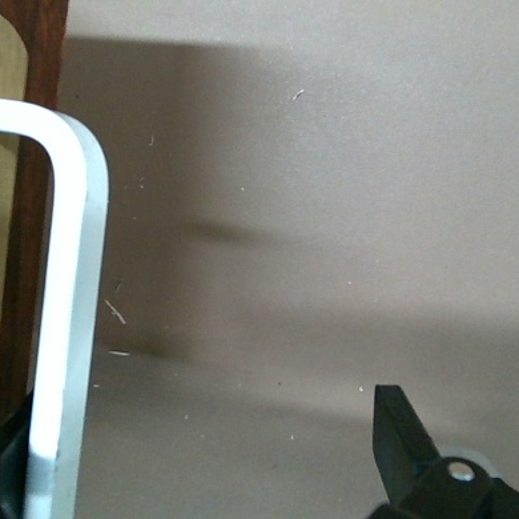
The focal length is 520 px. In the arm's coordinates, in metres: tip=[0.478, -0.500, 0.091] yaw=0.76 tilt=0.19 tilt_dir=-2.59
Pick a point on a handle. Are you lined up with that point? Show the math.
Handle: at (73, 281)
Where the gripper would land: (273, 317)
Gap right in the picture ≈ -0.015 m
Gap up in the picture ≈ 0.050 m
Picture right, in the arm's axes = (cos(yaw), sin(yaw)) = (cos(0.76), sin(0.76)) = (0.725, 0.689)
Picture up, in the arm's axes = (-sin(yaw), cos(yaw)) = (-0.689, 0.725)
Move = gap right × picture right + gap up × picture up = -0.015 × (0.725, 0.689) + 0.050 × (-0.689, 0.725) = (-0.045, 0.026) m
New position = tip + move = (0.478, -0.500) + (-0.045, 0.026) = (0.433, -0.474) m
Length of the move = √((-0.045)² + 0.026²) = 0.052 m
Lined up (within 0.02 m)? 0.052 ≥ 0.02, so no
